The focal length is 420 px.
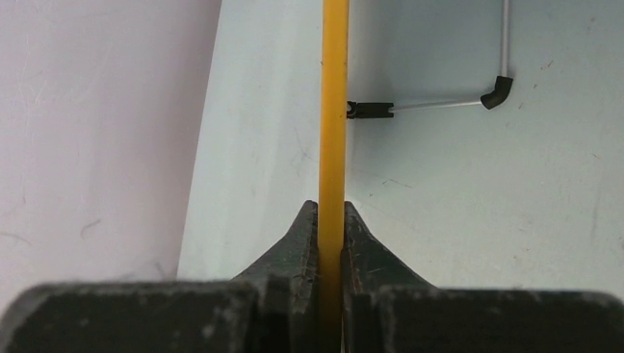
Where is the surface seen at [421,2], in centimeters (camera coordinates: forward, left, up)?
(33.1, -9.0, 14.3)

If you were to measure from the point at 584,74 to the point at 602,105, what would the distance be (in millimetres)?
22

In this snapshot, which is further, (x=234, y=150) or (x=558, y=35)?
(x=234, y=150)

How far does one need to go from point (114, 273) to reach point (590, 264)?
2.231 ft

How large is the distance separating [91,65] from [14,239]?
0.867 feet

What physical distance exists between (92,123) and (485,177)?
555 mm

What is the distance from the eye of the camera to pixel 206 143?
2.007 feet

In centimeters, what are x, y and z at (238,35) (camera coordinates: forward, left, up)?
(55.6, 9.9, 19.1)

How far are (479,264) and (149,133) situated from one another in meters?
0.549

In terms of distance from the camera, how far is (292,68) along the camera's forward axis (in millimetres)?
464

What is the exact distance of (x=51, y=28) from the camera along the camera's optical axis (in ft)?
1.806

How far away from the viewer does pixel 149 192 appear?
697 millimetres

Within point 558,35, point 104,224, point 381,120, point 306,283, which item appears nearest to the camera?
point 306,283

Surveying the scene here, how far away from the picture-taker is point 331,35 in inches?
3.88

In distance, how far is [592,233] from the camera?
23.8 cm

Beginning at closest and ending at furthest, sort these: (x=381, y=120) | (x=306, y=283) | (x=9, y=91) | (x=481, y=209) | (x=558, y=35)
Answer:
1. (x=306, y=283)
2. (x=558, y=35)
3. (x=481, y=209)
4. (x=381, y=120)
5. (x=9, y=91)

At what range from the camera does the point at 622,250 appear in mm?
226

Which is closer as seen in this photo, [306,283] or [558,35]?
[306,283]

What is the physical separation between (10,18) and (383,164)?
505 mm

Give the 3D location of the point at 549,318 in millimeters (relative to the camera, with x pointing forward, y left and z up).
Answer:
(32, -19, -11)

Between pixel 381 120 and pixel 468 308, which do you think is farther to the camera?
pixel 381 120

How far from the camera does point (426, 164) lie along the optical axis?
0.327 meters

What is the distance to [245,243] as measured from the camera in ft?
1.721
